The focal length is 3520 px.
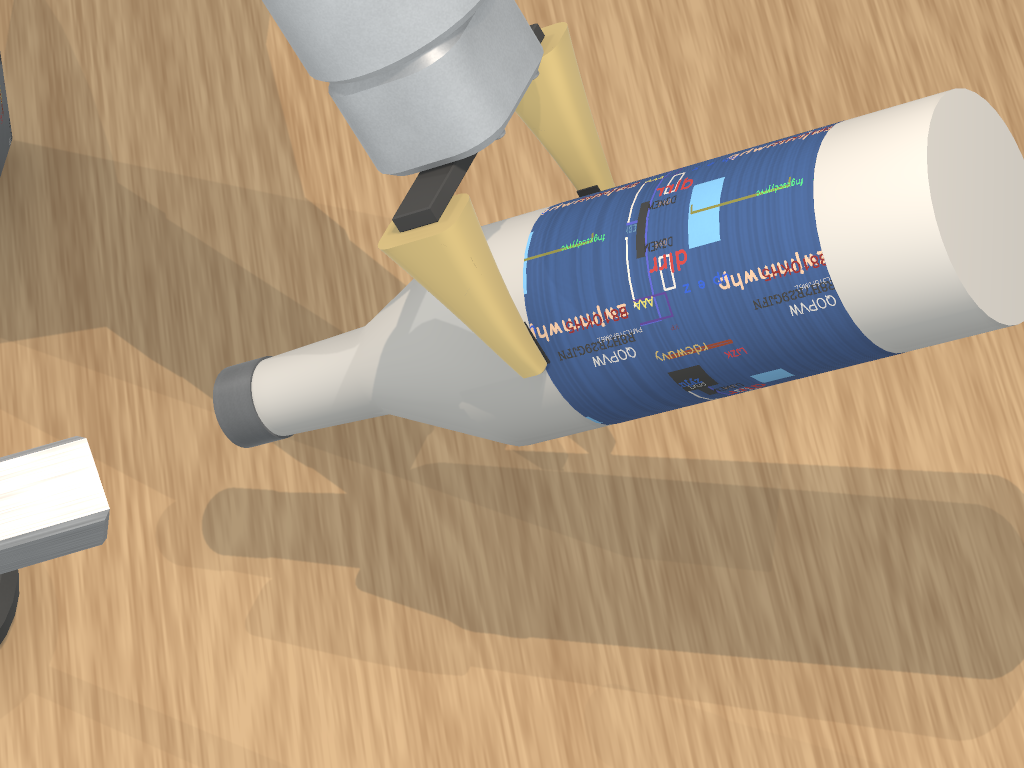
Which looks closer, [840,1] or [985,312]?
[985,312]

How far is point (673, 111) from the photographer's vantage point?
1.490 meters

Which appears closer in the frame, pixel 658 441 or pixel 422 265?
pixel 422 265

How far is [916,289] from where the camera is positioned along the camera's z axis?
3.528 ft

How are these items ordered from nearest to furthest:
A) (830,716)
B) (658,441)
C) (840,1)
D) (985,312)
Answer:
(985,312) < (830,716) < (658,441) < (840,1)

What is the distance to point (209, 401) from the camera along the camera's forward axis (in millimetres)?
1382

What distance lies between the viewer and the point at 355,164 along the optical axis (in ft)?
4.817

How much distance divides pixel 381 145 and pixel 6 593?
10.96 inches

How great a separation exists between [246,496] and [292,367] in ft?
0.440

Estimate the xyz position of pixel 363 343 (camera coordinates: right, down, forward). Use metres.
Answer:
(-0.051, -0.014, 1.206)

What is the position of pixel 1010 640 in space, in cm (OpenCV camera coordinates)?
(18.5, 9.5, 130.7)

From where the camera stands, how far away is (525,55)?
1130 mm

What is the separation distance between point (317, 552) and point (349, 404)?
130 millimetres

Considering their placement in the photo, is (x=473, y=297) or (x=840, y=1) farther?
(x=840, y=1)

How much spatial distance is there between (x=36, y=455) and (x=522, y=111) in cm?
29.5

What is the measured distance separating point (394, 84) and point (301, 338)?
31.7 cm

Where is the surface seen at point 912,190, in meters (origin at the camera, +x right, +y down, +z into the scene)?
(0.121, -0.059, 1.067)

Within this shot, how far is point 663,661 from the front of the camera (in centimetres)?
130.0

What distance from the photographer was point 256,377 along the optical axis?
1.238m

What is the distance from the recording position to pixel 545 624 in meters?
1.311

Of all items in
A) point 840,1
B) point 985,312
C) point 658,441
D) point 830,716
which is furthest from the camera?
point 840,1

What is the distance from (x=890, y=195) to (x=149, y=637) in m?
0.374

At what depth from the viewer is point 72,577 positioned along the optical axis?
132.4cm
